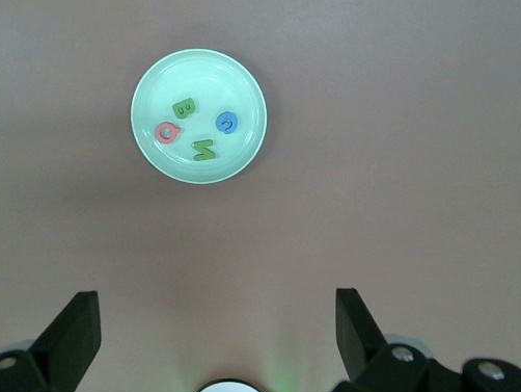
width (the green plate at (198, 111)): 19.7 cm.
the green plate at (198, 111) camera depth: 60.6 cm.
